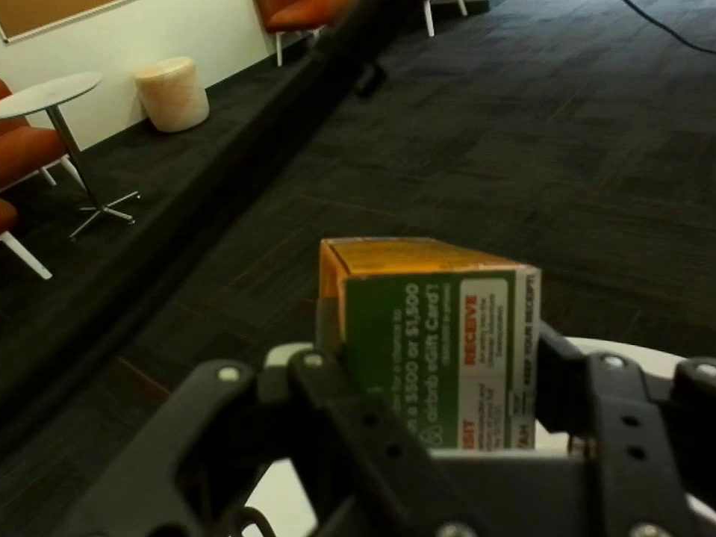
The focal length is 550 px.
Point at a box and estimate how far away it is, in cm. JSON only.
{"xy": [440, 300], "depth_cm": 13.5}
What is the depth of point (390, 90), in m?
3.869
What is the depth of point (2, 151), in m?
3.193
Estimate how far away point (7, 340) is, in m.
2.399
